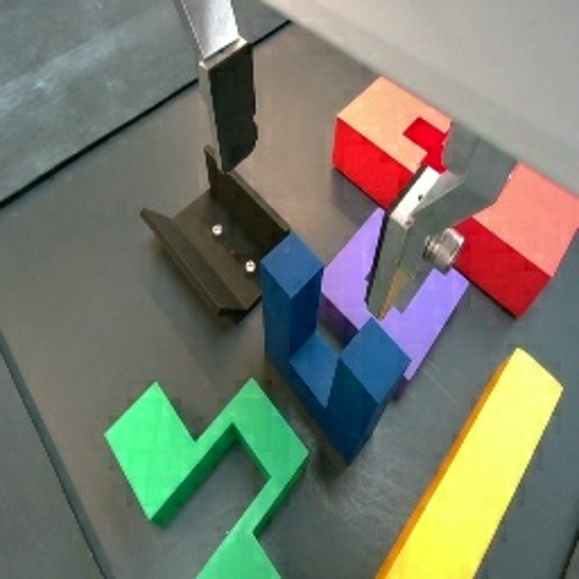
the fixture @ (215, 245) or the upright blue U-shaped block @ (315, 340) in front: upright blue U-shaped block
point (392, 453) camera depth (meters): 0.277
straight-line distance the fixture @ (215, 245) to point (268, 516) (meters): 0.199
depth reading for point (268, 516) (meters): 0.241
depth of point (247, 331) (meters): 0.324
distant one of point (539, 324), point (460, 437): point (539, 324)
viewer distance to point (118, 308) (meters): 0.333
